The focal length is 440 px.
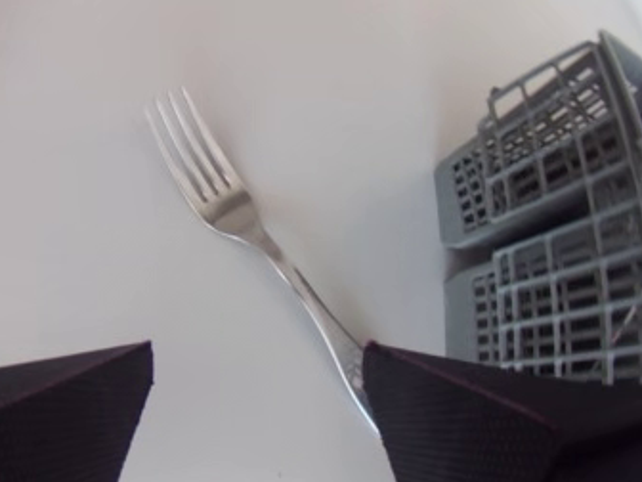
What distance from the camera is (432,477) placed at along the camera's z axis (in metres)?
0.075

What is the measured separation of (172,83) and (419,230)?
0.445 feet

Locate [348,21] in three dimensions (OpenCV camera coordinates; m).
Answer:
(0.019, -0.128, 0.233)

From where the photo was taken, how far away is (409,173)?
21.7cm

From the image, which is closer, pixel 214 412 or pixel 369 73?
pixel 214 412

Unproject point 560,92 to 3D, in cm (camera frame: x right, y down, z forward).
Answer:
(9.2, -5.5, 14.0)

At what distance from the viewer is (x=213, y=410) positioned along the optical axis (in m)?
0.152

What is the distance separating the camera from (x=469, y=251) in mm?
215

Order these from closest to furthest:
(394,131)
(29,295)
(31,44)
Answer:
1. (29,295)
2. (31,44)
3. (394,131)

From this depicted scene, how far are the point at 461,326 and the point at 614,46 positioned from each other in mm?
136

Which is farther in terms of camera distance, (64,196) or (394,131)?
(394,131)

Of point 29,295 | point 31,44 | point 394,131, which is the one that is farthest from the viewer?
point 394,131

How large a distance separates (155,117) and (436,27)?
201 mm

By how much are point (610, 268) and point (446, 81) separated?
0.561 feet

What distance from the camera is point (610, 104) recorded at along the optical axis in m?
0.121

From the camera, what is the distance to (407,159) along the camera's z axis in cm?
22.0

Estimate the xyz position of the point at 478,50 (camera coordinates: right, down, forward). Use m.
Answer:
(0.117, -0.135, 0.278)

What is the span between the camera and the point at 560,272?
0.133m

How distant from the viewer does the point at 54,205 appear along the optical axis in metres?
0.147

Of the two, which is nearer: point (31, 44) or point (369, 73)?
point (31, 44)

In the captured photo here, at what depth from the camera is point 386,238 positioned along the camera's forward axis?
0.661 ft

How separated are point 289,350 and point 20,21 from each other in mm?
204

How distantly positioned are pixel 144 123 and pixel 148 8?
7.0 cm
